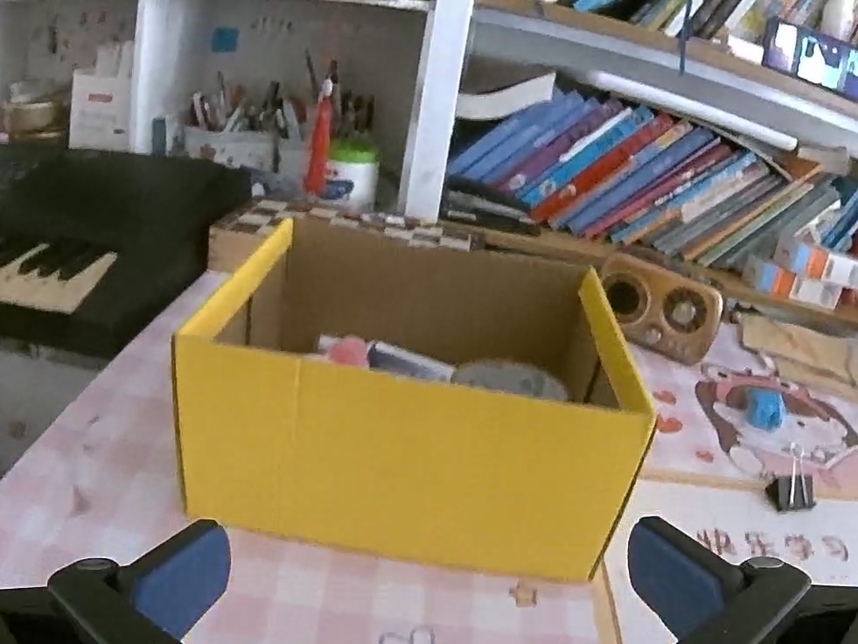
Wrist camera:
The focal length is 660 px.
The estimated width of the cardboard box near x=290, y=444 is 23.5 cm.
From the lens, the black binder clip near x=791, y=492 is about 44.8 cm away.
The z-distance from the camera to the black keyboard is 60.9 cm.
